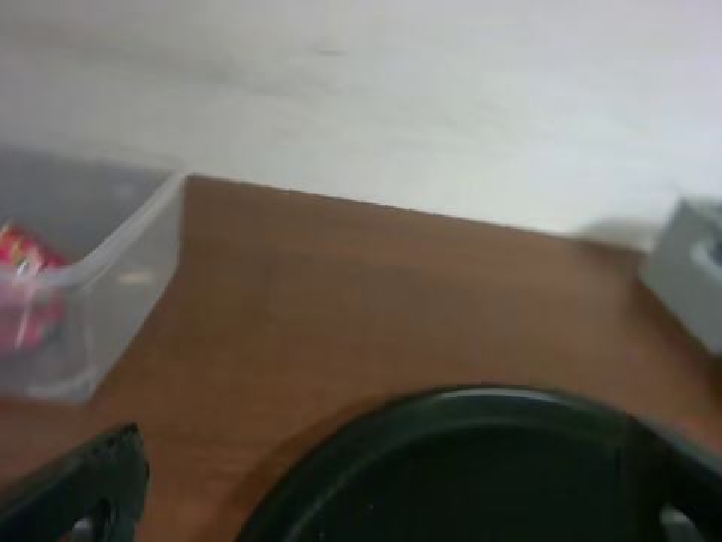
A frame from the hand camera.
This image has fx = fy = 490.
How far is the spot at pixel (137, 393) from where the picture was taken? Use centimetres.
30.9

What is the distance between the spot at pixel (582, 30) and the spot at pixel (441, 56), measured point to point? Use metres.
0.155

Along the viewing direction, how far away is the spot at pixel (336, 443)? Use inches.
10.8

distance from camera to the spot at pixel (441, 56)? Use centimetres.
53.3

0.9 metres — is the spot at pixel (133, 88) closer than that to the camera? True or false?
True

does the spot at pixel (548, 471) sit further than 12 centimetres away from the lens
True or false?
True

